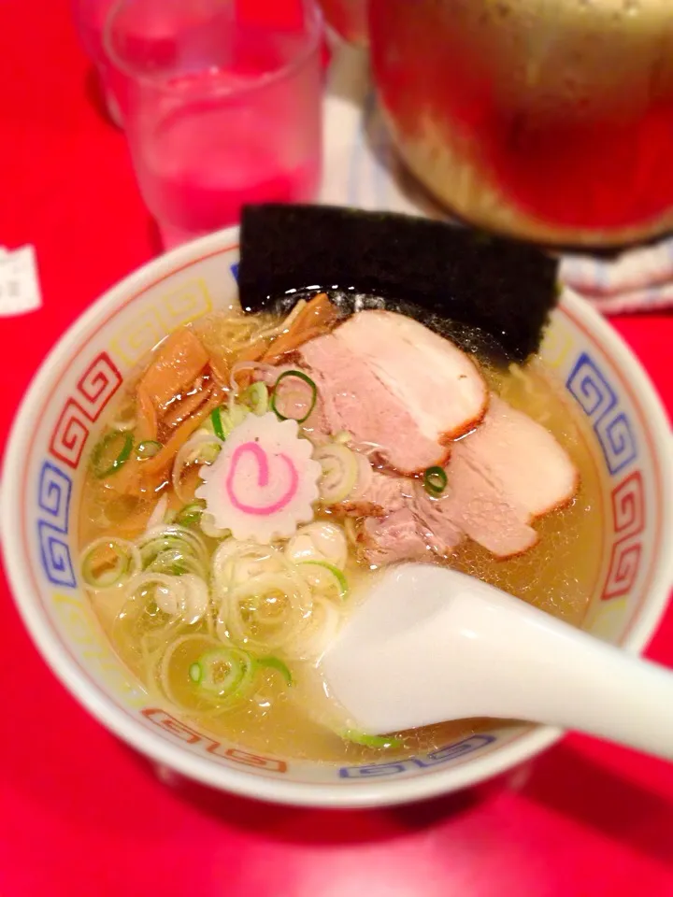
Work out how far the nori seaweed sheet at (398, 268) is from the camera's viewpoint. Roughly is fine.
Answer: It's 38 centimetres away.
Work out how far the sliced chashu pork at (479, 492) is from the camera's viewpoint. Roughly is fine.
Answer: It's 36 centimetres away.
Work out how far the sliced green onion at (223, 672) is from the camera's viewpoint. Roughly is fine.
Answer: It's 33 centimetres away.
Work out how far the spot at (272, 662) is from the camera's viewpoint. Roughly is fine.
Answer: It's 33 centimetres away.
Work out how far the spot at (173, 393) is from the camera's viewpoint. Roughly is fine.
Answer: It's 38 centimetres away.
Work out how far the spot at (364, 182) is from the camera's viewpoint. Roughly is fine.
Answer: It's 45 centimetres away.
